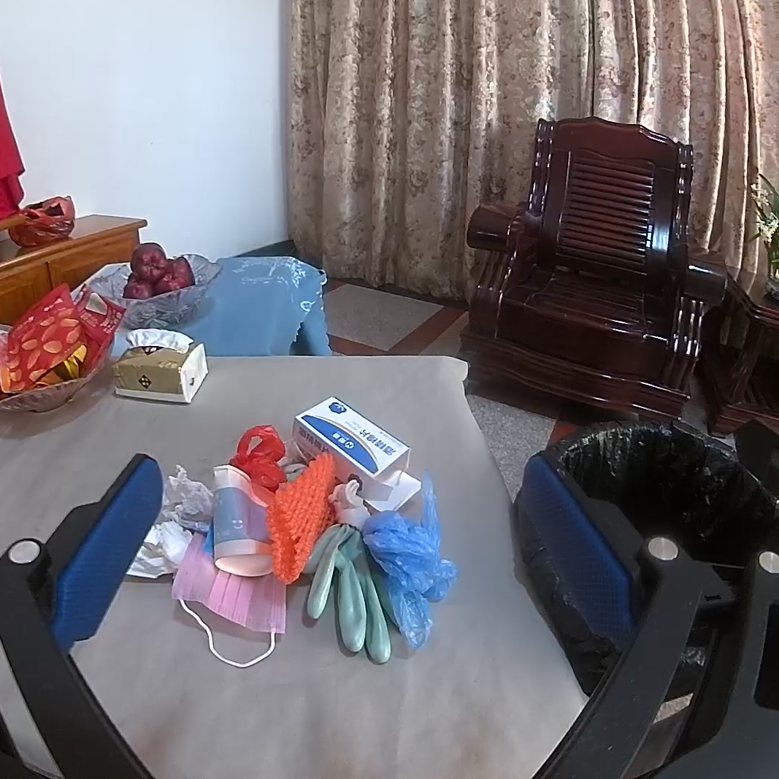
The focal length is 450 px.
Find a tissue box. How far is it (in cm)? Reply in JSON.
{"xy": [169, 375], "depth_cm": 55.9}
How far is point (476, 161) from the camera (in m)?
1.930
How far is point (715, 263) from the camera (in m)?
0.910
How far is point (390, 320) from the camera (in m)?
2.070
